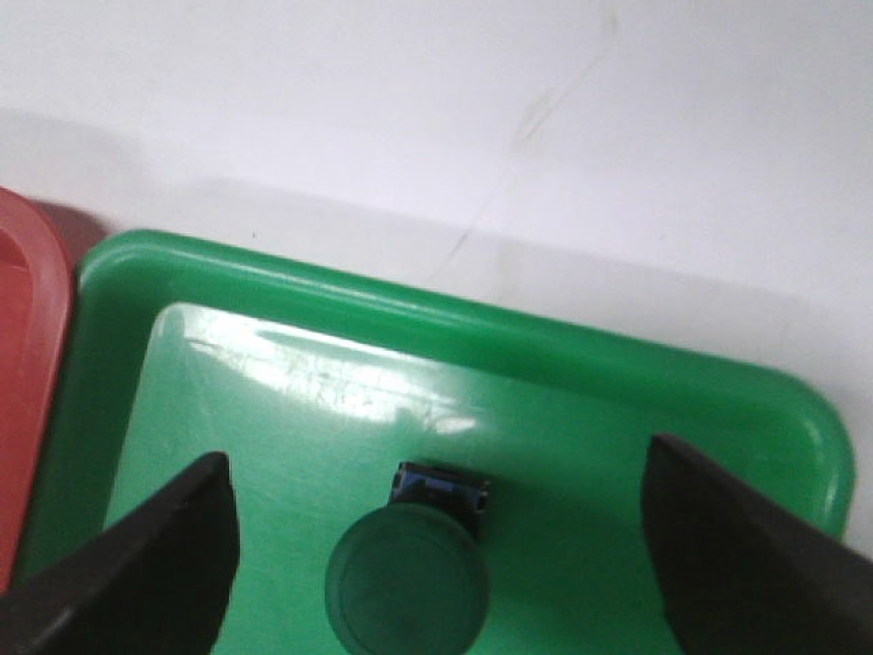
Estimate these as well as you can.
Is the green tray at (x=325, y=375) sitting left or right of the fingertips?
left
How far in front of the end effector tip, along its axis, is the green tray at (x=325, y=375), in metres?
0.114 m
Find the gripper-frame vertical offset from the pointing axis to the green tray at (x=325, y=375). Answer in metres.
down 0.032 m
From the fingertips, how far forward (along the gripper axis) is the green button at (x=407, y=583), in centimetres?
2.3 cm
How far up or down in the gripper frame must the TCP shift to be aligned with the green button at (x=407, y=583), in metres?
down 0.039 m
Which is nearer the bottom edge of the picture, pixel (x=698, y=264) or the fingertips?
the fingertips
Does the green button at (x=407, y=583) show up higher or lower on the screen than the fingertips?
lower
